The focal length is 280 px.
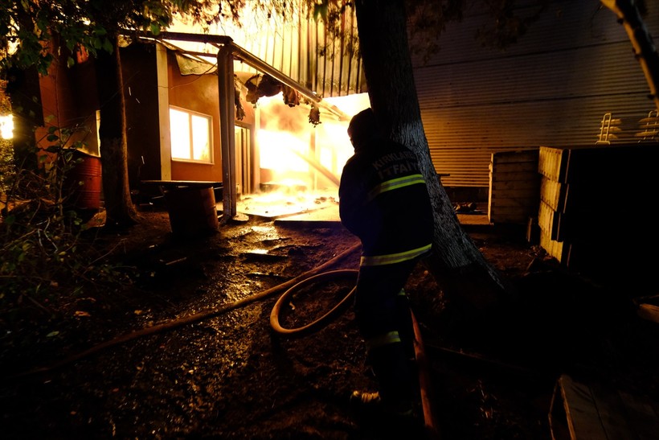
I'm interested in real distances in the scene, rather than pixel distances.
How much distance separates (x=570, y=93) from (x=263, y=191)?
1154 cm

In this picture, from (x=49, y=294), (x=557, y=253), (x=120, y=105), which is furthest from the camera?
(x=120, y=105)

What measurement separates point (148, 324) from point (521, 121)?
910 centimetres

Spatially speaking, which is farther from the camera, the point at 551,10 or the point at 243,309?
the point at 551,10

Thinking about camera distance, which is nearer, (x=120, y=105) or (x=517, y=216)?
(x=517, y=216)

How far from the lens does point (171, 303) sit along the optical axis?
358 centimetres

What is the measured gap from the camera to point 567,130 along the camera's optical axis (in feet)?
23.2

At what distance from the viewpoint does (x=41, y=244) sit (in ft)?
9.43

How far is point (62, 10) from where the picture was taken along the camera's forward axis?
316 centimetres

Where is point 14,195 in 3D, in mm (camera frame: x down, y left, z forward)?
(-311, 3933, 3490)

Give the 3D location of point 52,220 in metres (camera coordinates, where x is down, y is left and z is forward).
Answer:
(0.01, 3.14, 3.17)

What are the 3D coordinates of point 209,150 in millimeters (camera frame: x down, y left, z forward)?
(-2735, 4699, 10922)

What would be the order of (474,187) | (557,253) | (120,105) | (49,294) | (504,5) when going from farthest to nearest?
(474,187) → (120,105) → (504,5) → (557,253) → (49,294)

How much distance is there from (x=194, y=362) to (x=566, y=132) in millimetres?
9234

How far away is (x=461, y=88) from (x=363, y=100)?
5.61 m

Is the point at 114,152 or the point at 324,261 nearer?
the point at 324,261

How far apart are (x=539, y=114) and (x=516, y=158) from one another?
380 centimetres

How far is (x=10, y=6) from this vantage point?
2588mm

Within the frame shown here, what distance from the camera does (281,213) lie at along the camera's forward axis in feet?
24.5

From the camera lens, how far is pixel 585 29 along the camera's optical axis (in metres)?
6.66

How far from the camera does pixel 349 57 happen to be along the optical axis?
25.4 ft

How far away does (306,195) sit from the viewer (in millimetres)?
13172

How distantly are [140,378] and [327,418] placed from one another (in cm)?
167
